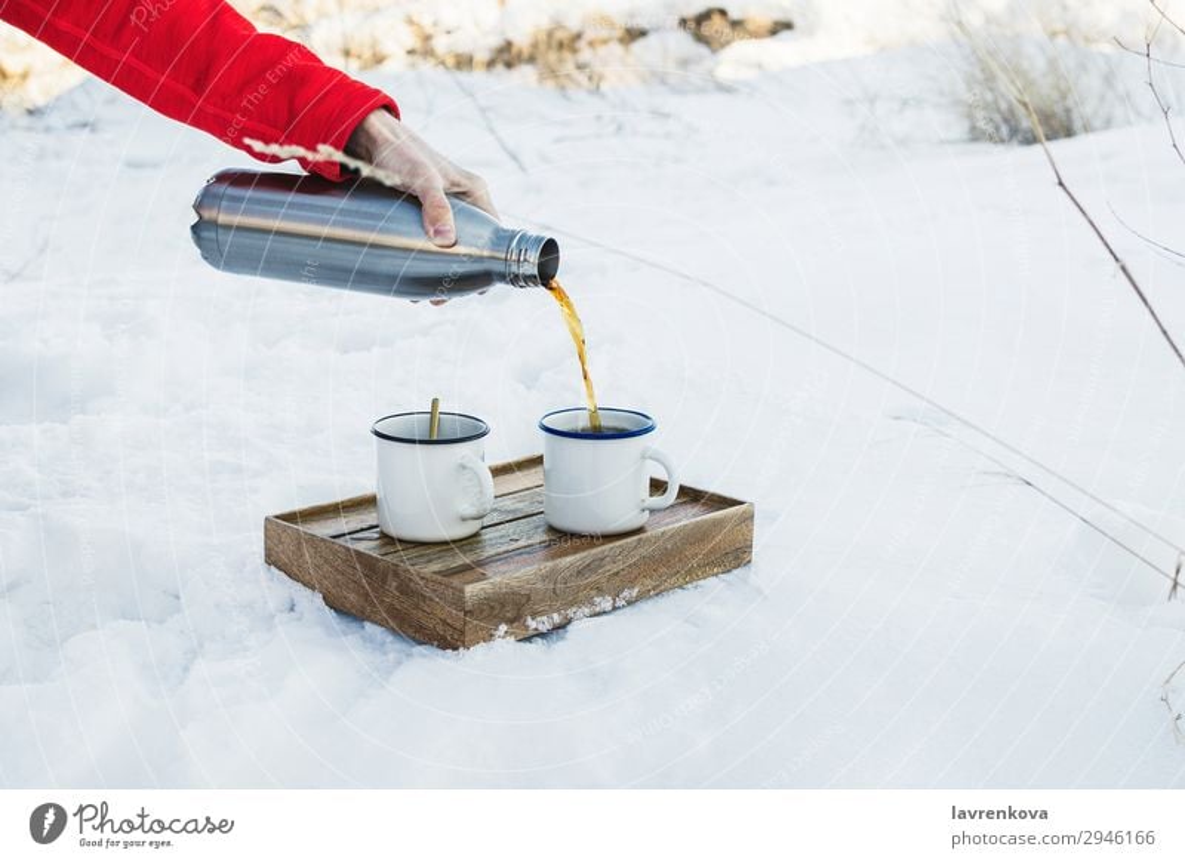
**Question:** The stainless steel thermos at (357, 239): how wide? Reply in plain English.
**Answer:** 8 cm

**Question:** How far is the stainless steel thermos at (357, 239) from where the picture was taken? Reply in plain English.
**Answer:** Roughly 148 cm from the viewpoint.

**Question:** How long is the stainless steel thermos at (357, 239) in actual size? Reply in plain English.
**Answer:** around 26 cm

